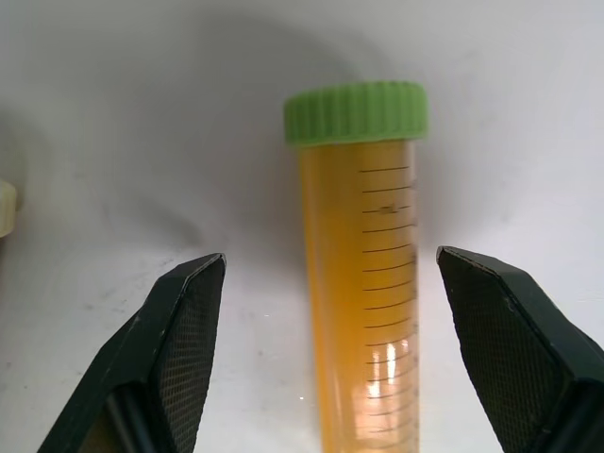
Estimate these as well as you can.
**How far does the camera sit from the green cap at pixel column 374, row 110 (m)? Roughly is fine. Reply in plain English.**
In this image, the depth of the green cap at pixel column 374, row 110 is roughly 0.08 m.

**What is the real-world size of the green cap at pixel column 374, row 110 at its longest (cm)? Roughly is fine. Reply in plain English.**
The estimate for the length of the green cap at pixel column 374, row 110 is 3 cm.

